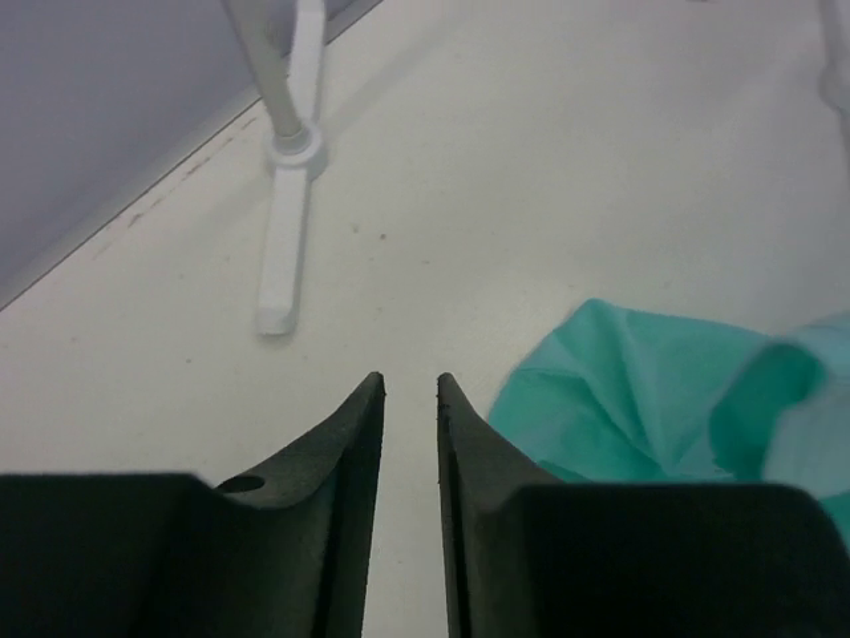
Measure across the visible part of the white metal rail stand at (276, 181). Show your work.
True span ~ 22.4 cm
Edge pixels: (274, 46), (280, 334)
Span in pixels = sqrt((280 - 274)**2 + (334 - 46)**2) = 288 px
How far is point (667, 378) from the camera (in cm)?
41.6
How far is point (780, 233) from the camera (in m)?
0.46
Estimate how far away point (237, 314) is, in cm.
45.7
